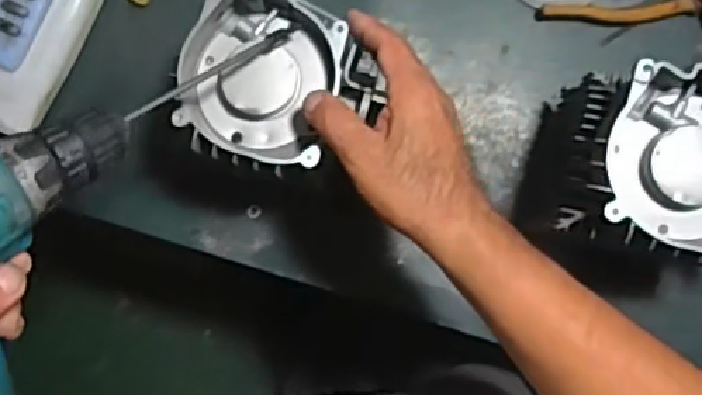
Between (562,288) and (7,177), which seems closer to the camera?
(7,177)

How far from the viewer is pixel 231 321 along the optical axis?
1399 millimetres

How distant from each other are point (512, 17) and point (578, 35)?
0.202ft

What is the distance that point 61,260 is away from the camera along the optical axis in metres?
1.43

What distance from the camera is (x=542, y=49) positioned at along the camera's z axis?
2.407 ft

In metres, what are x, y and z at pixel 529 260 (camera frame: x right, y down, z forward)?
(0.094, 0.033, 0.438)

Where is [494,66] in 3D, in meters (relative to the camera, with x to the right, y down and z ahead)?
(0.130, -0.120, 0.729)

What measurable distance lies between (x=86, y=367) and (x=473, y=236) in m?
1.20

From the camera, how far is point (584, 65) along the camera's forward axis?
0.74 m

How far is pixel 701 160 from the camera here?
1.737ft

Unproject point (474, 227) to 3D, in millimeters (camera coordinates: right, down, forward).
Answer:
(68, 16, 447)

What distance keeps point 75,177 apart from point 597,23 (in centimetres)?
51.1

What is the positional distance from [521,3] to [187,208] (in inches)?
14.11

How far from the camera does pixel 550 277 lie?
43.2cm

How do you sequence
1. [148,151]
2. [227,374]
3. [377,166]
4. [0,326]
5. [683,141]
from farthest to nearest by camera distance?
[227,374], [148,151], [683,141], [377,166], [0,326]

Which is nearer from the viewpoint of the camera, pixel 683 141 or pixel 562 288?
pixel 562 288

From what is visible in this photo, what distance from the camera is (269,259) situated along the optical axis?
0.72 m

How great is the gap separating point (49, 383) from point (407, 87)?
1.23 meters

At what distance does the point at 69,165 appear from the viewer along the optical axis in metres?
0.40

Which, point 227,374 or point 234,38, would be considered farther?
point 227,374

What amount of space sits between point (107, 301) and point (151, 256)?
13.0cm

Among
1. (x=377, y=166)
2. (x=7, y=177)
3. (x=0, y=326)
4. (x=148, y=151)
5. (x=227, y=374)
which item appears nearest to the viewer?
(x=7, y=177)

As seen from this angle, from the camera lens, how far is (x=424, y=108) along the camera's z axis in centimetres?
47.2
